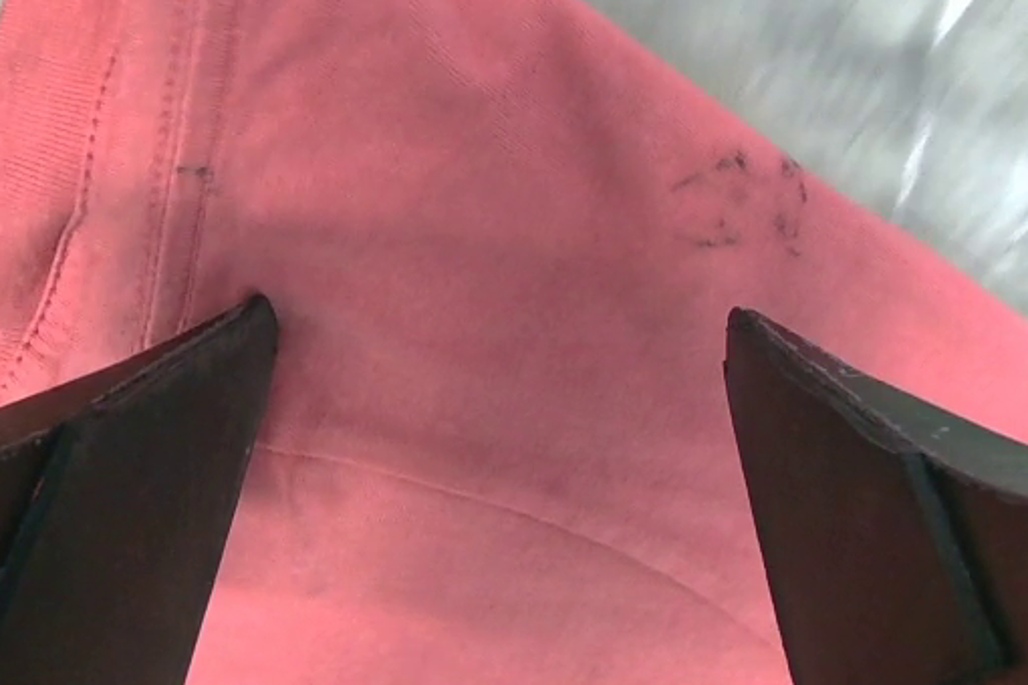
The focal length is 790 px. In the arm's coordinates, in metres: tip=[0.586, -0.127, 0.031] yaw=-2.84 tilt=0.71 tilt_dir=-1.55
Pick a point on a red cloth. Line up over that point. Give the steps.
Red cloth: pixel (269, 77)
Where the gripper would land: (491, 314)
Offset right in the picture: about -0.038 m
Offset up in the picture: about 0.045 m
Picture right, in the arm's axes = (cos(yaw), sin(yaw)) = (cos(-2.84), sin(-2.84)) = (-0.955, -0.297)
Picture up, in the arm's axes = (-sin(yaw), cos(yaw)) = (0.297, -0.955)
Move = offset right * picture right + offset up * picture up = -0.038 * (-0.955, -0.297) + 0.045 * (0.297, -0.955) = (0.050, -0.032) m
Goal = tip + move = (0.586, -0.127) + (0.050, -0.032) = (0.636, -0.159) m
Length of the move = sqrt(0.050^2 + (-0.032)^2) = 0.059 m
Lined up before moving (within 0.02 m)? 0.059 >= 0.02, so no
